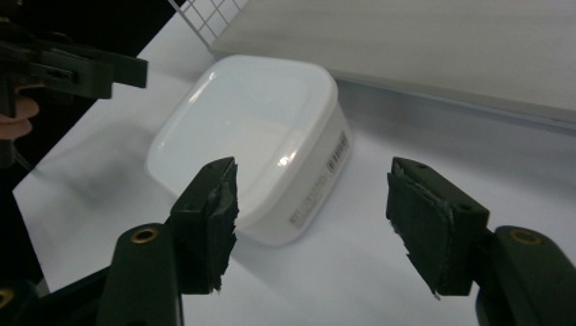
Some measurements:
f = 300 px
Would point (25,45) be more than 10 centimeters from the camera in this shot?
Yes.

Point (518,124): less than 30 centimeters from camera?
Yes.

is point (503,269) more distant from the lens than point (185,103)
No.

What is the direct line distance between point (518,124) and point (503,269) in cm? Just the number.
15.3

